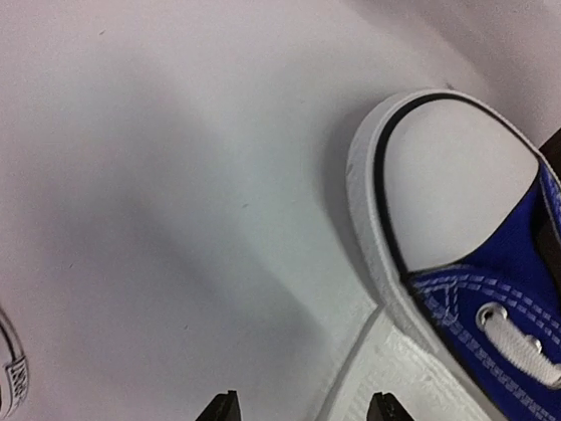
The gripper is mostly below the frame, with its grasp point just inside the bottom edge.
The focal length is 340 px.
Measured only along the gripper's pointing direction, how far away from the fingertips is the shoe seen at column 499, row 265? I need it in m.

0.019

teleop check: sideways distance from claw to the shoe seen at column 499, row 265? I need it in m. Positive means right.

0.059

